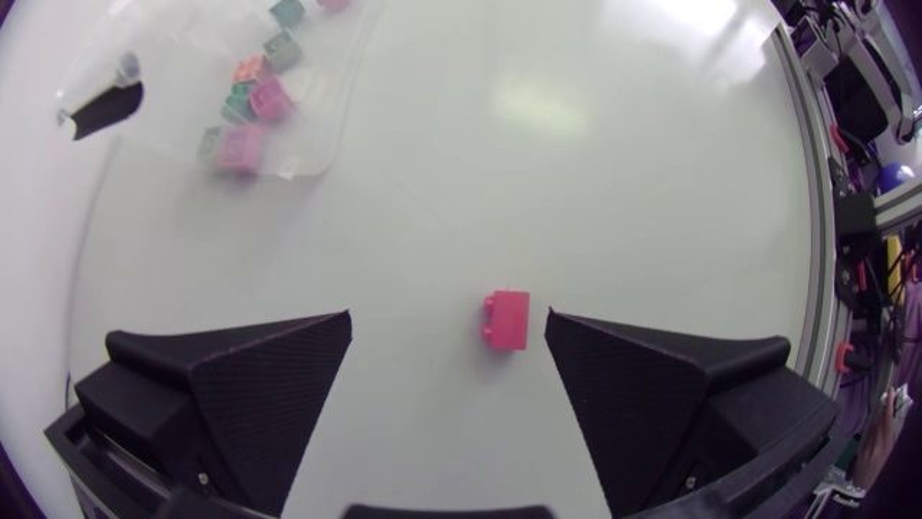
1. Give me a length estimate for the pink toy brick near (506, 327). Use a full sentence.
The real-world length of the pink toy brick near (506, 327) comes to approximately 3.0 cm.
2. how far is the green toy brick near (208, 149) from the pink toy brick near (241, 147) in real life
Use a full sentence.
A straight line from the pink toy brick near (241, 147) to the green toy brick near (208, 149) would be 4.0 cm long.
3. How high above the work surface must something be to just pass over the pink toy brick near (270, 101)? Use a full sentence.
Measured up from the work surface, the highest point of the pink toy brick near (270, 101) is at 2.0 cm.
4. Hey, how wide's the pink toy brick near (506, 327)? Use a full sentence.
For the pink toy brick near (506, 327), the width is 1.9 cm.
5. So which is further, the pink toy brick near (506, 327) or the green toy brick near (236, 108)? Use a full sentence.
Given the pink toy brick near (506, 327) and the green toy brick near (236, 108), the farther one from the lens is the green toy brick.
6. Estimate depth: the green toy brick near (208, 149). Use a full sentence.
The camera is separated from the green toy brick near (208, 149) by 21.8 cm.
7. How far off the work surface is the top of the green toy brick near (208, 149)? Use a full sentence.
Measured up from the work surface, the highest point of the green toy brick near (208, 149) is at 2.6 cm.
